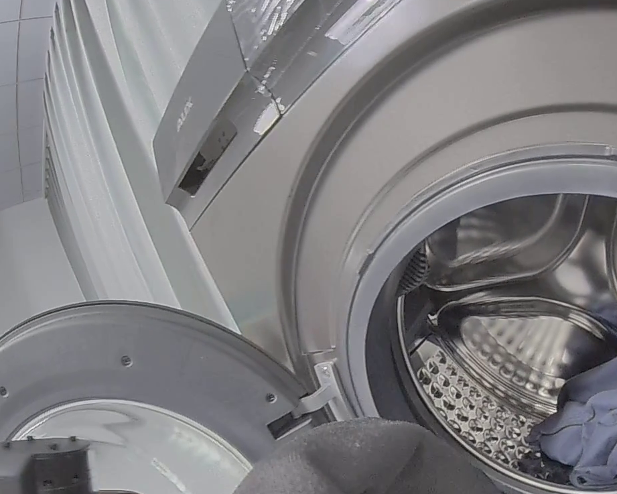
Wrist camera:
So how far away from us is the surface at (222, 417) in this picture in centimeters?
26.9 cm.
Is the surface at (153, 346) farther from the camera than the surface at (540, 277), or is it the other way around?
The surface at (540, 277).
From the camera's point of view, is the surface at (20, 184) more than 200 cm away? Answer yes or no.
Yes.
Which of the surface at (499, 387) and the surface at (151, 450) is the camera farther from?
The surface at (499, 387).
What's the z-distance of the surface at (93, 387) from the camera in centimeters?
25.4 cm.
